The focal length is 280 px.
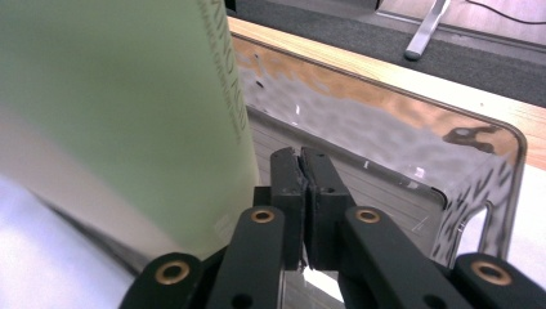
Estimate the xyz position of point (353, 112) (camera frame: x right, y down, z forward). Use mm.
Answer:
(56, -29, 193)

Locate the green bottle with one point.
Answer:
(130, 108)

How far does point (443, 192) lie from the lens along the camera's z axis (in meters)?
0.199

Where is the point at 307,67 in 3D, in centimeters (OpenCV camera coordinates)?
(2.3, -5.7, 18.4)

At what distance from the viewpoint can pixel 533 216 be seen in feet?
0.618

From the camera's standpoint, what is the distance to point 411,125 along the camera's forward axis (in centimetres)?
17.5

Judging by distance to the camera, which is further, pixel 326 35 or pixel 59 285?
pixel 326 35

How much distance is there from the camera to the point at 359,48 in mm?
1271

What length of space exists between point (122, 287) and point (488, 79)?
4.563ft

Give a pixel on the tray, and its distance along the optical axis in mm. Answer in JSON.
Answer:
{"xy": [465, 187], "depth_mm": 176}

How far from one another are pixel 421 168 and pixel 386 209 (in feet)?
0.124

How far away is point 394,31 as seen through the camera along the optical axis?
1.314 metres

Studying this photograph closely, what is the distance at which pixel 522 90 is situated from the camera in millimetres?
1067

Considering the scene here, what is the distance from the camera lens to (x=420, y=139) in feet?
0.588

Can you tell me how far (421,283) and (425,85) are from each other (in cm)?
28.4

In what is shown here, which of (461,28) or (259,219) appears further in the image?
(461,28)

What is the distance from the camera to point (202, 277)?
0.184 feet

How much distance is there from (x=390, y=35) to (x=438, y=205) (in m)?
1.326
